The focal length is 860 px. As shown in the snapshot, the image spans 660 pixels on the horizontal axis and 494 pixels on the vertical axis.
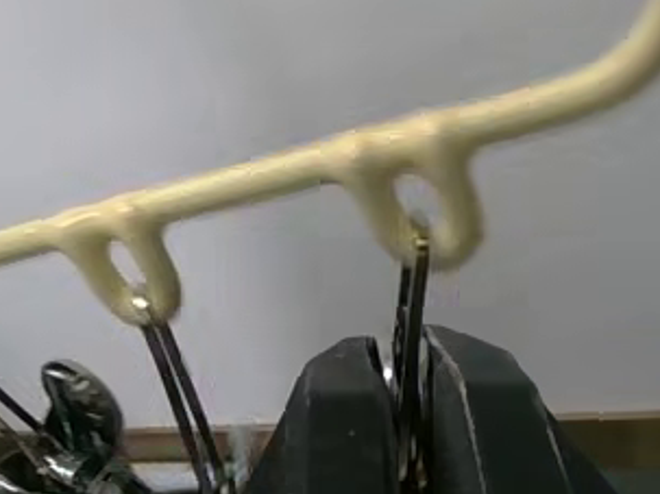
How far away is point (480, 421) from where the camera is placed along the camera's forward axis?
0.252ft

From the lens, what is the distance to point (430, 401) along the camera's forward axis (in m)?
0.090

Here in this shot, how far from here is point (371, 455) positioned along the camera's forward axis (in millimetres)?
73

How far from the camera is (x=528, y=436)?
0.248 feet
